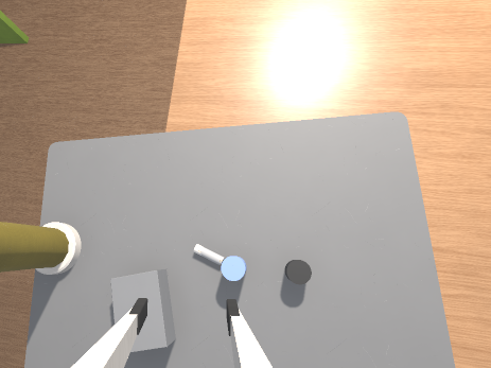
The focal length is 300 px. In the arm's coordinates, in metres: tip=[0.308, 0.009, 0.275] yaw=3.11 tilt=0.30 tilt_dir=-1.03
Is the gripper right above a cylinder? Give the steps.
Cylinder: pixel (233, 267)
Going straight down, the gripper lands at: (233, 275)
Gap right in the image: about 0.000 m
Gap up in the image: about 0.010 m
Image right, in the arm's axes = (cos(yaw), sin(yaw)) = (cos(3.11), sin(3.11)) = (-1.000, 0.032)
Image up, in the arm's axes = (-sin(yaw), cos(yaw)) = (-0.032, -1.000)
Move = gap right * image right + gap up * image up = 0.000 * (-1.000, 0.032) + 0.010 * (-0.032, -1.000) = (0.000, -0.010) m
Goal = tip + move = (0.308, 0.009) + (0.000, -0.010) = (0.308, -0.001) m
Distance to move = sqrt(0.000^2 + (-0.010)^2) = 0.010 m
Lined up (within 0.02 m)? 0.010 < 0.02, so yes
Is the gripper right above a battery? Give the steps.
Battery: pixel (208, 255)
Going straight down, the gripper lands at: (233, 275)
Gap right in the image: about -0.043 m
Gap up in the image: about 0.028 m
Image right, in the arm's axes = (cos(yaw), sin(yaw)) = (cos(3.11), sin(3.11)) = (-1.000, 0.032)
Image up, in the arm's axes = (-sin(yaw), cos(yaw)) = (-0.032, -1.000)
Move = gap right * image right + gap up * image up = -0.043 * (-1.000, 0.032) + 0.028 * (-0.032, -1.000) = (0.042, -0.029) m
Goal = tip + move = (0.308, 0.009) + (0.042, -0.029) = (0.350, -0.020) m
Distance to move = sqrt(0.042^2 + (-0.029)^2) = 0.051 m
Lined up (within 0.02 m)? 0.051 >= 0.02, so no
